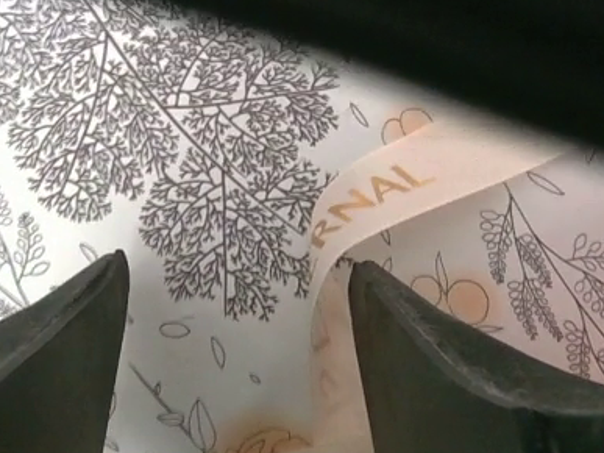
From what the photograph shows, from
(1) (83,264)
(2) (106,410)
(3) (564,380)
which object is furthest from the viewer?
(1) (83,264)

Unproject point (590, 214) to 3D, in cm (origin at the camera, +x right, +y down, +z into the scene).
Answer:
(7.7, -0.3, 17.1)

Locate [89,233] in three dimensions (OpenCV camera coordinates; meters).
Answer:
(-0.055, 0.002, 0.156)

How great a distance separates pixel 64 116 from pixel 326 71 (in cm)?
7.3

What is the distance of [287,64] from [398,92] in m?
0.031

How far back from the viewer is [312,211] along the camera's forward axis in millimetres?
163

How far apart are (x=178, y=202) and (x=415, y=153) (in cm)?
6.5

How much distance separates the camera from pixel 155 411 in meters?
0.153

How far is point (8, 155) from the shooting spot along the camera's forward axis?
156 mm

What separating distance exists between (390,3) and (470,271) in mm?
77

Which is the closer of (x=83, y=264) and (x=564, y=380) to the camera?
(x=564, y=380)

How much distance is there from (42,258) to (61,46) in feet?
0.192

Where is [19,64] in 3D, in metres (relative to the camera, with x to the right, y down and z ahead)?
(-0.078, -0.044, 0.159)

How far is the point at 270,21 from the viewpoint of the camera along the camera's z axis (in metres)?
0.168

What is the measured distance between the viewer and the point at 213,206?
160mm

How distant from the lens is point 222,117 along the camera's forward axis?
16.4 centimetres

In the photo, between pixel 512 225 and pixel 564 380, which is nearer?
pixel 564 380

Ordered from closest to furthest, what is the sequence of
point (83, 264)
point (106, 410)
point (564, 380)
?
1. point (564, 380)
2. point (106, 410)
3. point (83, 264)

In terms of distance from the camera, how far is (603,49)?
0.581ft

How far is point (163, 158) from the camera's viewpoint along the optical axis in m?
0.160

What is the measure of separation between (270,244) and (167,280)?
0.028 meters

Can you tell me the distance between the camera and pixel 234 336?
0.516 feet

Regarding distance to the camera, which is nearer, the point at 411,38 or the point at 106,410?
the point at 106,410
